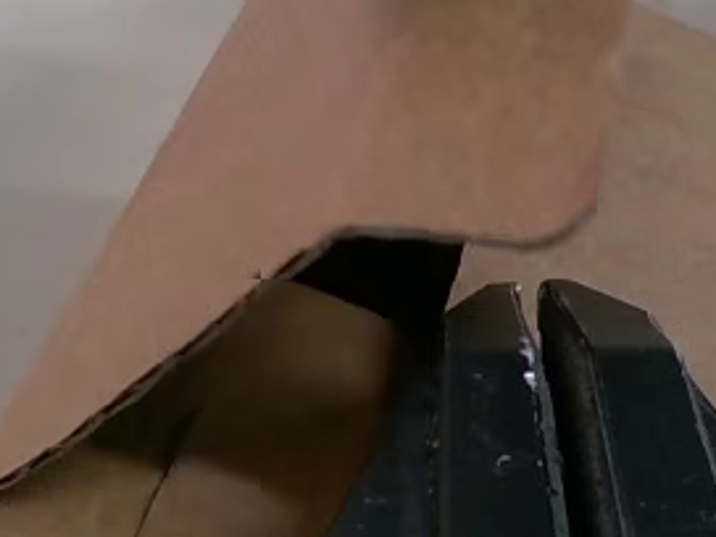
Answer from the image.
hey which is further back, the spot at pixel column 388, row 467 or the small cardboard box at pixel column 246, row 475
the small cardboard box at pixel column 246, row 475

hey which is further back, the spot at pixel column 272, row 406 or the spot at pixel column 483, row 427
the spot at pixel column 272, row 406

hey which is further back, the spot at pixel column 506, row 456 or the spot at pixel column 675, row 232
the spot at pixel column 675, row 232

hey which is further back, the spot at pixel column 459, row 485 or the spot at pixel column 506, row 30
the spot at pixel column 506, row 30

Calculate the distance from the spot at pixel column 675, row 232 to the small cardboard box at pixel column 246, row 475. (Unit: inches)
2.4 in

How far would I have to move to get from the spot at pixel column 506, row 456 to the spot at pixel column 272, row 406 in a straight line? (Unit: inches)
1.5 in

